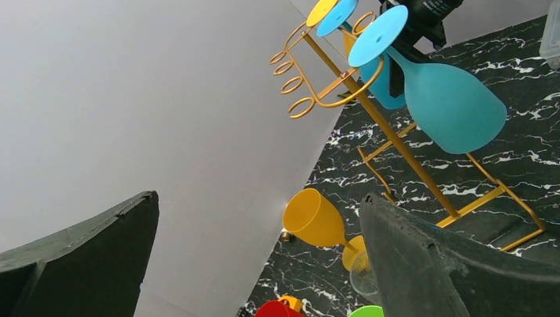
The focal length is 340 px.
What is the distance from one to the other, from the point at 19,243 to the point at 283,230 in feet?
1.741

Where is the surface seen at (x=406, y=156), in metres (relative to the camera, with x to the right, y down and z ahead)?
(0.158, -0.002, 0.437)

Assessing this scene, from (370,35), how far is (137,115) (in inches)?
19.93

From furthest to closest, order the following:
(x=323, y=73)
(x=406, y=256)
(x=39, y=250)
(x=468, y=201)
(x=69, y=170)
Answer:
(x=323, y=73) > (x=69, y=170) > (x=468, y=201) > (x=406, y=256) > (x=39, y=250)

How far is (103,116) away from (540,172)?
74.4 centimetres

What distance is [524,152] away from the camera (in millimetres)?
537

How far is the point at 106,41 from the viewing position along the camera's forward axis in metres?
0.663

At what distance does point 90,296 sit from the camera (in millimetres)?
90

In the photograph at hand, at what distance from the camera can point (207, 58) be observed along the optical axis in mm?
784

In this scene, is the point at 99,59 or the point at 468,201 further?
the point at 99,59

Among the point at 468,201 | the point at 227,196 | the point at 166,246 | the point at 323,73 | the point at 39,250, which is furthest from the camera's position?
the point at 323,73

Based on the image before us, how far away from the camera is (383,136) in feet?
2.632

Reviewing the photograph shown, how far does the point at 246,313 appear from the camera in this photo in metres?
0.773

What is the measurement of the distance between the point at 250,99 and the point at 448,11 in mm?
501

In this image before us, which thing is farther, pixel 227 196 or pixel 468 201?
pixel 227 196

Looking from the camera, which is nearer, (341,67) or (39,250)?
(39,250)

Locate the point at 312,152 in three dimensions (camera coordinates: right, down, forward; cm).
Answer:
(8.7, -1.7, 94.3)

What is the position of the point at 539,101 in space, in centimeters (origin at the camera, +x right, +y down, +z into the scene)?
(42.3, -9.3, 57.3)

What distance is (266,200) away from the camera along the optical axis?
853 mm

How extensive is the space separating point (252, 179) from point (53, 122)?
0.435 metres

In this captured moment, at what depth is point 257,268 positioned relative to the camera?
827 millimetres

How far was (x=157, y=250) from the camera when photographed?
69.7cm

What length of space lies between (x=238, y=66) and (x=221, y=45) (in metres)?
0.064
